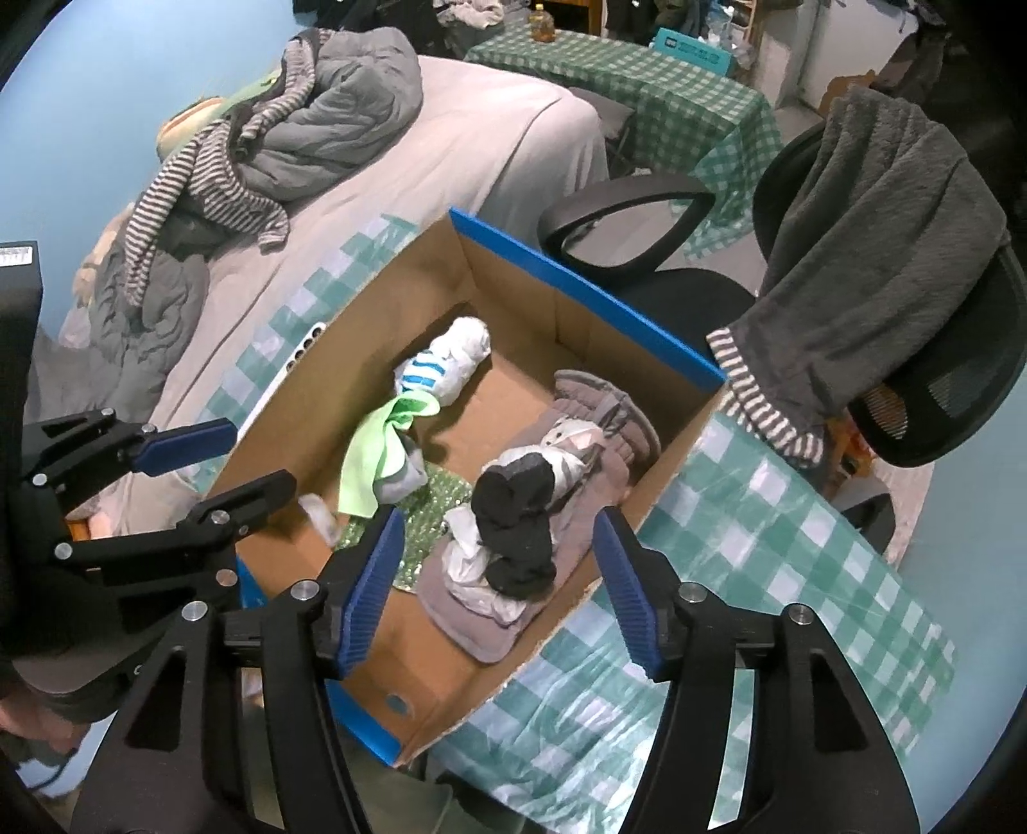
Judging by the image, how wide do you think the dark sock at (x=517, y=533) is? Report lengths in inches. Close to 1.5 in.
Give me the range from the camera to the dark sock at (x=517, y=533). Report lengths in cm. Looks like 19.7 cm.
